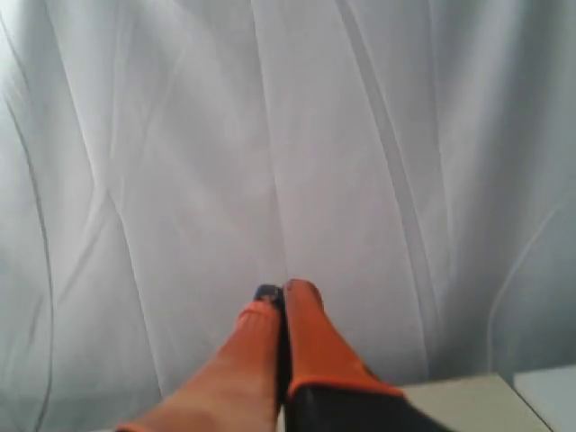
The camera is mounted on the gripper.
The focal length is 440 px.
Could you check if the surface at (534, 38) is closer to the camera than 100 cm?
Yes.
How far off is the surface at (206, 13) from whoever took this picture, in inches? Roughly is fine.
~25 in.
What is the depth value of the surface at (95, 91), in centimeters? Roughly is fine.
~65 cm.
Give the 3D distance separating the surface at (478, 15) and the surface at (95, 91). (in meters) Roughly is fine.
~0.57 m.
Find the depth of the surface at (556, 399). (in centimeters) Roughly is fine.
~64 cm.
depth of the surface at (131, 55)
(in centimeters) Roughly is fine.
~64 cm.
